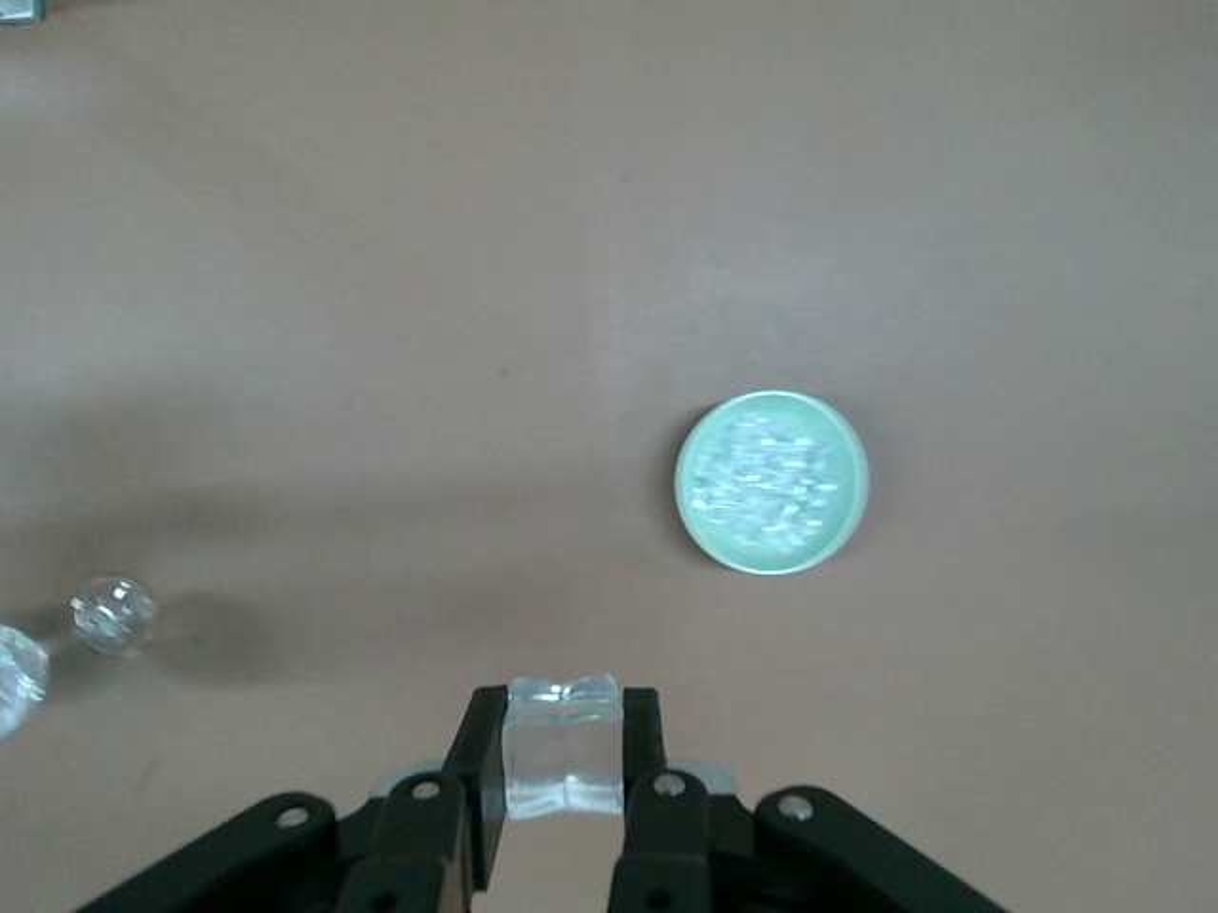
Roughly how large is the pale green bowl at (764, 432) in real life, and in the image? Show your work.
True span: about 14.0 cm
Edge pixels: (676, 482), (868, 482)
Apparent span = 868 - 676 = 192 px
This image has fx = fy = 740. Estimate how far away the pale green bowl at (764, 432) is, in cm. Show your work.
Depth = focal length * true span / apparent span = 740 * 14.0 / 192 = 54.0 cm
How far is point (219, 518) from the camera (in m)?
0.59
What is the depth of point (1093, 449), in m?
0.58
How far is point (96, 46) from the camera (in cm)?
56.2
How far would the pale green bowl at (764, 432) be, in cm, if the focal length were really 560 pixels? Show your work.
Depth = focal length * true span / apparent span = 560 * 14.0 / 192 = 40.8 cm
